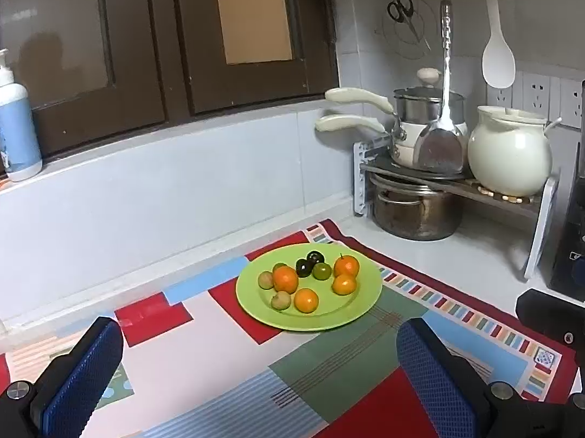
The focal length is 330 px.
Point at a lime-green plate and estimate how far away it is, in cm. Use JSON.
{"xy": [337, 311], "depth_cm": 44.4}
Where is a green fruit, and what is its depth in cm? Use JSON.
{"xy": [322, 272], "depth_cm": 51.2}
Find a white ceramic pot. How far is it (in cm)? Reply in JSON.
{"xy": [508, 145], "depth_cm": 38.4}
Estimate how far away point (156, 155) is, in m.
0.469
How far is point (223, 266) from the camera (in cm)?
56.7
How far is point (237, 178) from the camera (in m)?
0.558
